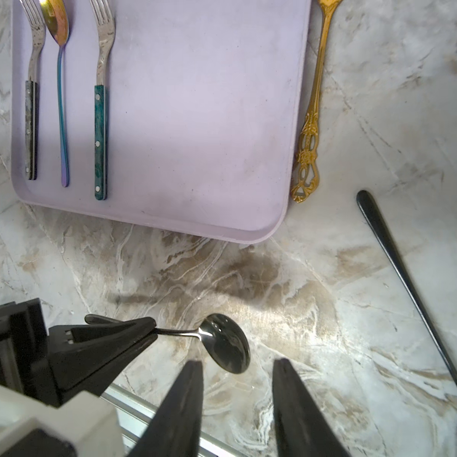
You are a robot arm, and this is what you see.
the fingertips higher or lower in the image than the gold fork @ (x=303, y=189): Lower
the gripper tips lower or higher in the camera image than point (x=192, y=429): Higher
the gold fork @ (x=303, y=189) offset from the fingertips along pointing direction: 135 mm
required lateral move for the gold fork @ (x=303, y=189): Right
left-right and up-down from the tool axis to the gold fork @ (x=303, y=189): Right 51 mm, up 21 mm
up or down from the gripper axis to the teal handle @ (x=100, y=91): Up
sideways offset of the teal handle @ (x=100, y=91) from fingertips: Left 151 mm
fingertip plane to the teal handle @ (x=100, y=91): 242 mm
